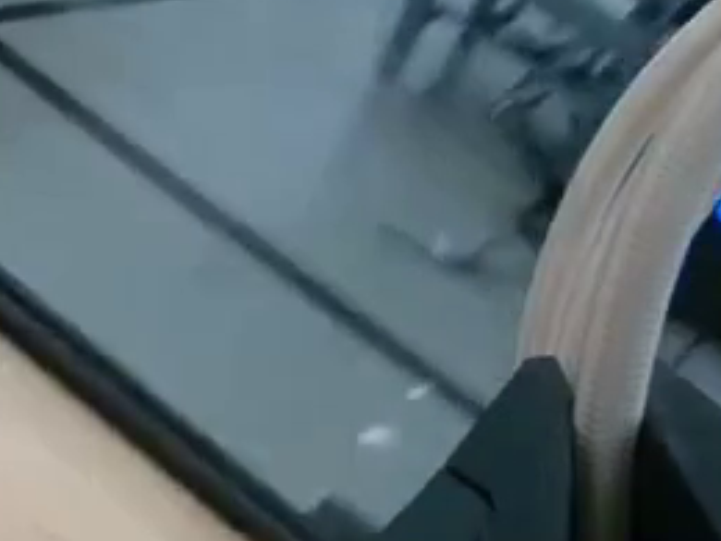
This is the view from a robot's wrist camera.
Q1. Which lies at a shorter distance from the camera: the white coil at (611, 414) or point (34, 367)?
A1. The white coil at (611, 414).

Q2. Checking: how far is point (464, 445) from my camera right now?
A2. 0.08m.

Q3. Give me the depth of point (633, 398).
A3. 0.09m.

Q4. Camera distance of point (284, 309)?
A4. 2.04m.

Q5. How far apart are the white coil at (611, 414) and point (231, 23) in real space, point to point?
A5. 3.04m.

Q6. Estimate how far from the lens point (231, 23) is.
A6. 2.98m.

